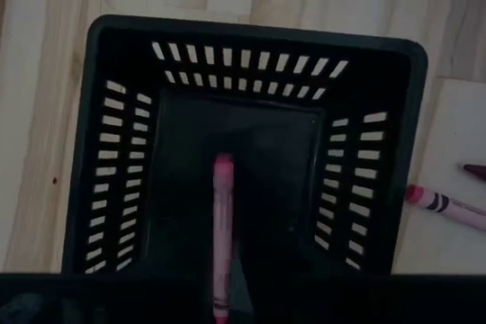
Operator: Going sideways, which direction moves the gripper toward the black basket at pixel column 296, row 99: right or left?
Robot: right
Operator: Going by the photo, to move the magenta crayon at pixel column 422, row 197 to where the black basket at pixel column 296, row 99 is, would you go right or left?
Robot: left
Operator: Should the black basket at pixel column 296, row 99 go down or up in the frame in order to reach the magenta crayon?
Robot: down
